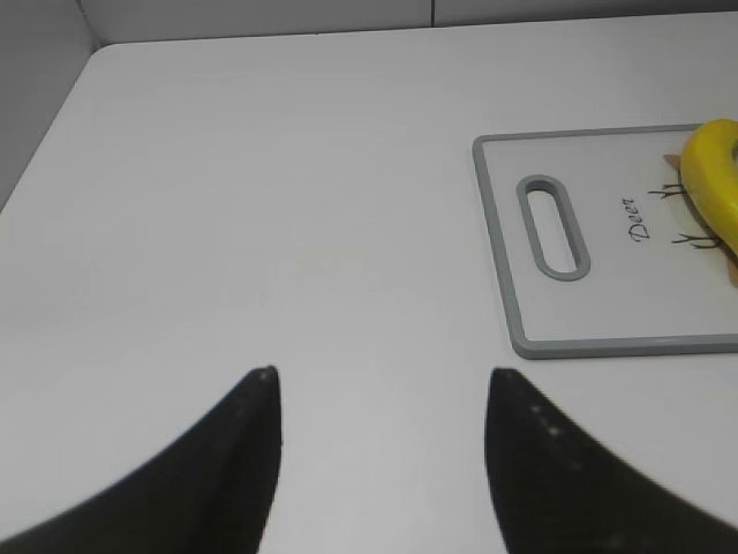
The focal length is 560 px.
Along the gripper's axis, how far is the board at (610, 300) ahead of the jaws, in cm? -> 26.2
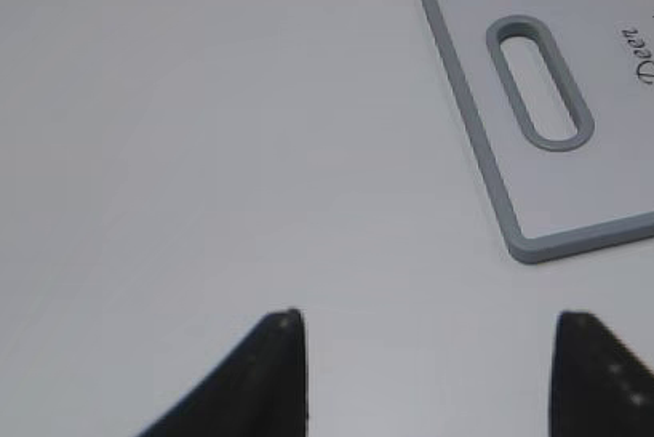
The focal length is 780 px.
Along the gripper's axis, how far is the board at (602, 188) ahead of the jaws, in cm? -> 27.2
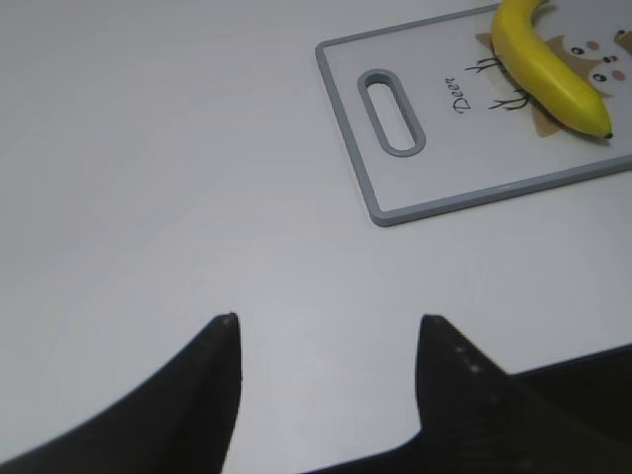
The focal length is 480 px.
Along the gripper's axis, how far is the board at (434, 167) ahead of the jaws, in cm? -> 29.5
